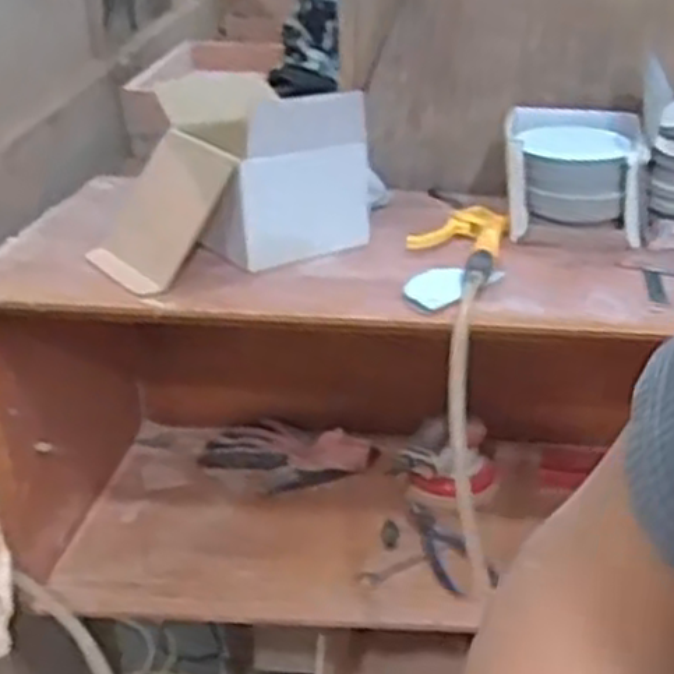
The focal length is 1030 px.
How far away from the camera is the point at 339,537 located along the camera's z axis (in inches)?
43.74

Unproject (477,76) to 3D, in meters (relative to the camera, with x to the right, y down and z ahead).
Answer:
(0.157, -0.281, 1.137)

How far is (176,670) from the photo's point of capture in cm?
179.5

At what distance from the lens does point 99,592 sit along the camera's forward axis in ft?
3.413

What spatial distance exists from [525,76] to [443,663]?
66.9 cm

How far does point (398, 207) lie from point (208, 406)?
37.7 centimetres

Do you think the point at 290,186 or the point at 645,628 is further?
the point at 290,186

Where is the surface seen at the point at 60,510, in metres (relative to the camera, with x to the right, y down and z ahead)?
(-0.276, 0.180, 1.106)

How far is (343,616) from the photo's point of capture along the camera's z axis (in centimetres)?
99.8

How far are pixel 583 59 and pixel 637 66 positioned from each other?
0.059m

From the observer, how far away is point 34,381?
3.402 ft

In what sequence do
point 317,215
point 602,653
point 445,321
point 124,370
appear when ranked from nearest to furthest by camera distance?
point 602,653 < point 445,321 < point 317,215 < point 124,370

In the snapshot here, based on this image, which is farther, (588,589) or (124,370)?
(124,370)

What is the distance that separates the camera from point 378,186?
1126mm

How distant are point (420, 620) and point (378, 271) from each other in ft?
1.098

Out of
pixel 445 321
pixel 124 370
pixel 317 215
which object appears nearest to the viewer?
pixel 445 321

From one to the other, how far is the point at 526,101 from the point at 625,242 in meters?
0.226

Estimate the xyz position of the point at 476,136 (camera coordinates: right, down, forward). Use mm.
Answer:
(160, -223, 1163)

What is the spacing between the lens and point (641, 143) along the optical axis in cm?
101.0

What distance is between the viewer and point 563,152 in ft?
3.297

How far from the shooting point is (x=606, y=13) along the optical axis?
1089mm

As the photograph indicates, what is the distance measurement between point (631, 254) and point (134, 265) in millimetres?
463

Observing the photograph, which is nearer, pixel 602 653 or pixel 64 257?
pixel 602 653
